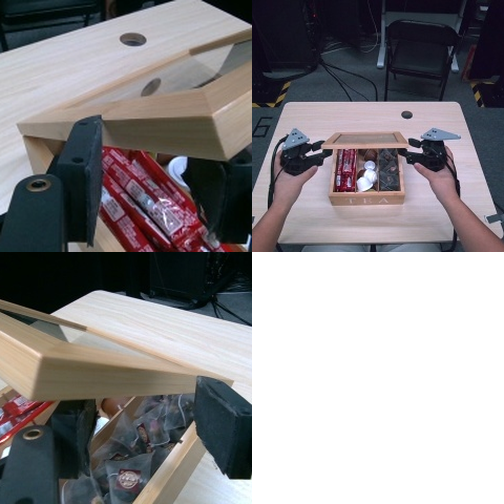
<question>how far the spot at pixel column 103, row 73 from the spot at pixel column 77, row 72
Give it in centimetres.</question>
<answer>4.2</answer>
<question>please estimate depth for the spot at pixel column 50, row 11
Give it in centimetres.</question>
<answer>108.3</answer>
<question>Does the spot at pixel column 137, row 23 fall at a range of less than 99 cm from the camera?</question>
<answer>Yes</answer>
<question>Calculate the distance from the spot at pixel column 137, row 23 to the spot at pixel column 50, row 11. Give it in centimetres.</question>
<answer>63.7</answer>
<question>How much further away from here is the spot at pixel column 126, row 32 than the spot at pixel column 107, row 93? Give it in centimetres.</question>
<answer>25.5</answer>
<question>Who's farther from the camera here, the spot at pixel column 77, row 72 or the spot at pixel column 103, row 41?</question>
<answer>spot at pixel column 103, row 41</answer>
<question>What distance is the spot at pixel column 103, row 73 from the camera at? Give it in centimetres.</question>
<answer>45.4</answer>
